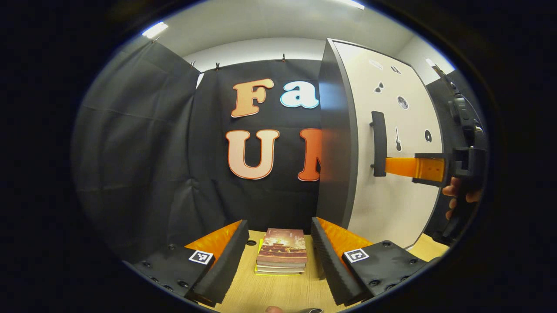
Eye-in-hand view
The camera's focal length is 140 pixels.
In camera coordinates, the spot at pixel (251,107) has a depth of 0.772 meters.
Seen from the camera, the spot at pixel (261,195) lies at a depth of 0.743 meters.
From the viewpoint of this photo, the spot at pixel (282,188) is 0.724 meters away.
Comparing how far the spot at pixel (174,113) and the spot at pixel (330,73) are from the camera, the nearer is the spot at pixel (330,73).
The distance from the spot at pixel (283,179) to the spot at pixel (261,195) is 0.163 meters.
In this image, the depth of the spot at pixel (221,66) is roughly 0.820 meters.
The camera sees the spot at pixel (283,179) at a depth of 0.726 meters.
